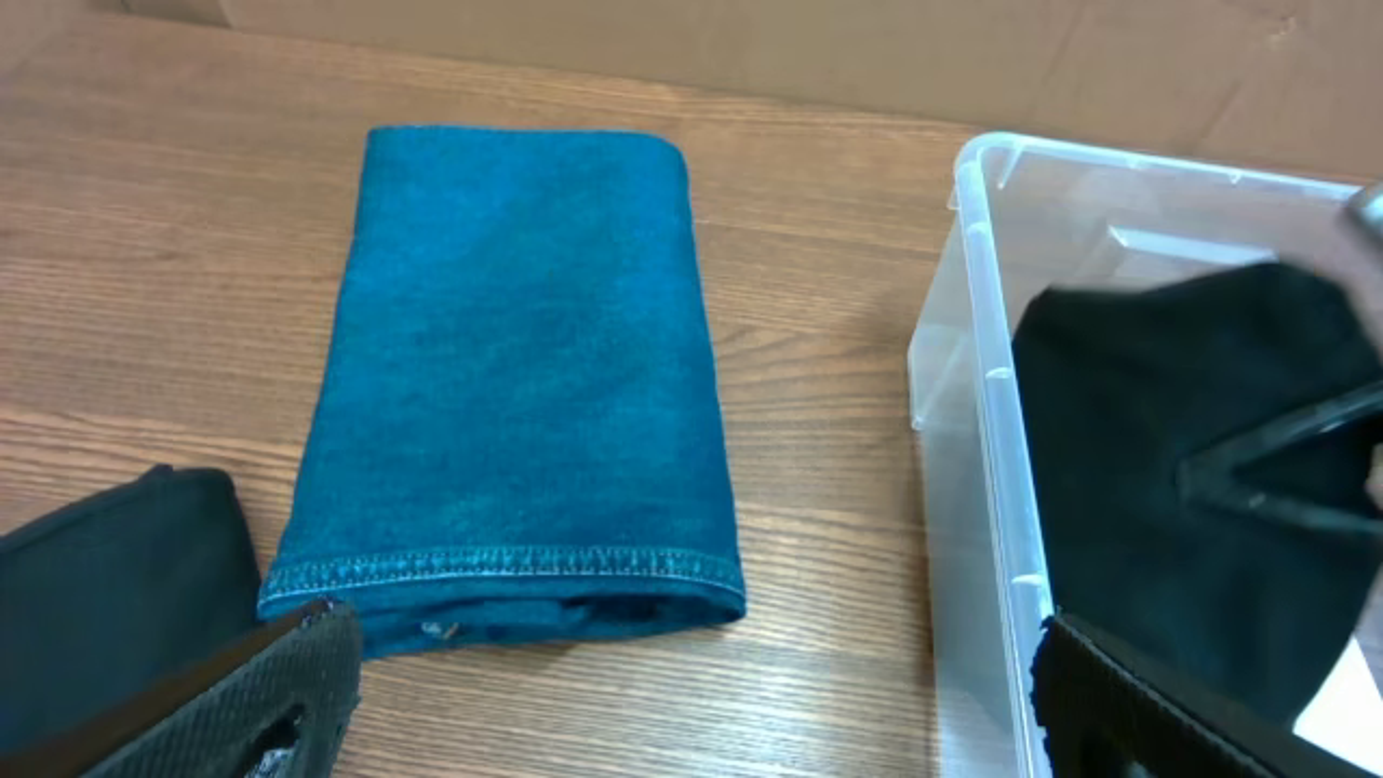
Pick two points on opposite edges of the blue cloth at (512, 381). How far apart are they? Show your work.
Real size ≈ 18.6 cm
Edges: (321, 396), (711, 366)
Size in the image = √((711 − 321)² + (396 − 366)²) = 391 px
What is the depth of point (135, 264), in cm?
42.5
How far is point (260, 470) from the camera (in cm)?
35.5
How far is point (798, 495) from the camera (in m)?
0.373
